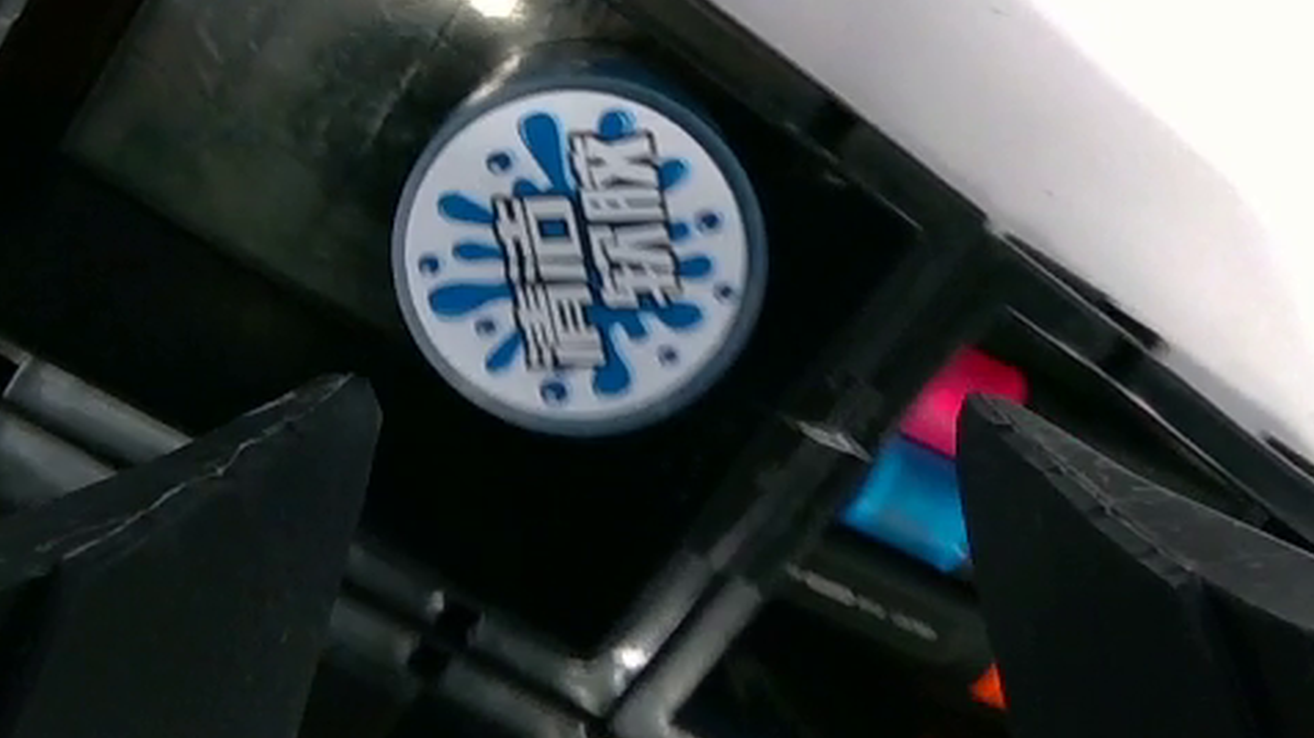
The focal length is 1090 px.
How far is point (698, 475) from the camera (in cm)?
20.6
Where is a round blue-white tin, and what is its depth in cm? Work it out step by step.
Position in the image: (577, 249)
Edges: (447, 122), (710, 385)
Apparent size = sqrt((710 - 447)**2 + (385 - 122)**2) = 372 px
Actual size ~ 6.4 cm
Distance from the camera = focal length * actual size / apparent size = 1090 * 6.4 / 372 = 18.8 cm
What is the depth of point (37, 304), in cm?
19.2
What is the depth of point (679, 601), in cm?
20.1
